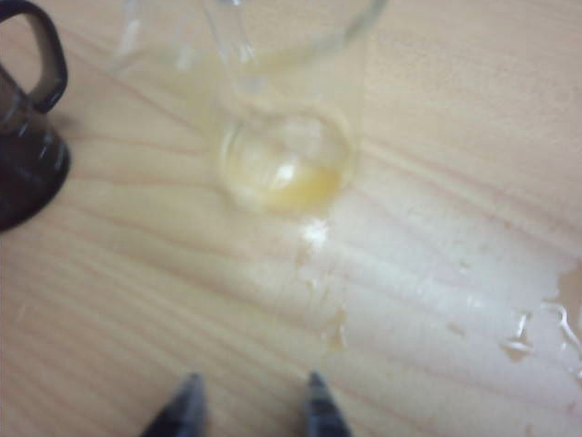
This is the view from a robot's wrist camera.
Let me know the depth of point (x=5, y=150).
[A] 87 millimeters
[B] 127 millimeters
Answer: [B] 127 millimeters
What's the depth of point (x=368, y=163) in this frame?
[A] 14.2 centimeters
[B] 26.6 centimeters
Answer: [A] 14.2 centimeters
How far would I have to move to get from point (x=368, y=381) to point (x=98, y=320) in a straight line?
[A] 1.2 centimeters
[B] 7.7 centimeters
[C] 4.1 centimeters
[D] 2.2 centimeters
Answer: [B] 7.7 centimeters
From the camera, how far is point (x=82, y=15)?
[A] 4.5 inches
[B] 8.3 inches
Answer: [B] 8.3 inches
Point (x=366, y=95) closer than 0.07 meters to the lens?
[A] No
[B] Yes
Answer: [A] No
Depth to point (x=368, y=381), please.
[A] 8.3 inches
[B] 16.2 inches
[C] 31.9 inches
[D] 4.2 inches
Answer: [D] 4.2 inches
